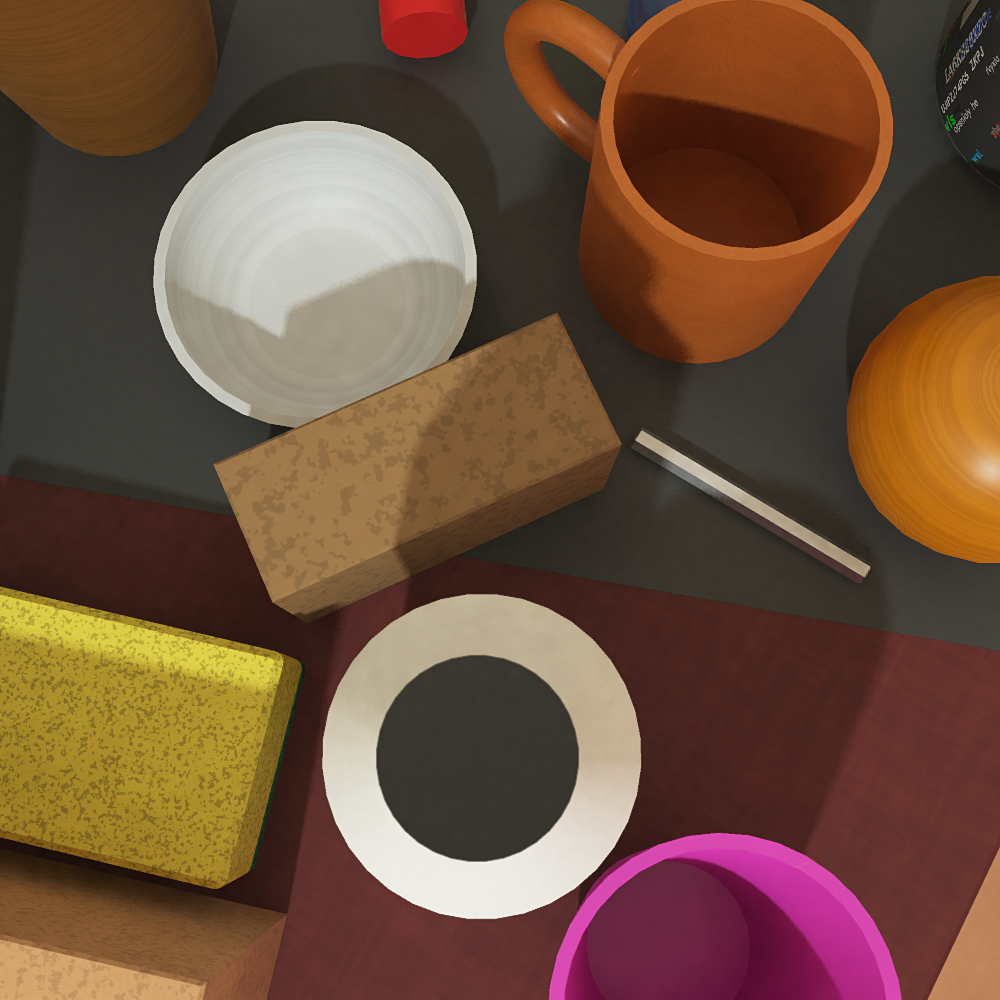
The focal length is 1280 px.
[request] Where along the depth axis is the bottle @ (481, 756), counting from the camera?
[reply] around 7.4 inches
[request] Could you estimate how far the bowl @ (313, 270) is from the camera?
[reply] around 14.6 inches
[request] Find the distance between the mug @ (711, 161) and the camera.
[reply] around 14.8 inches
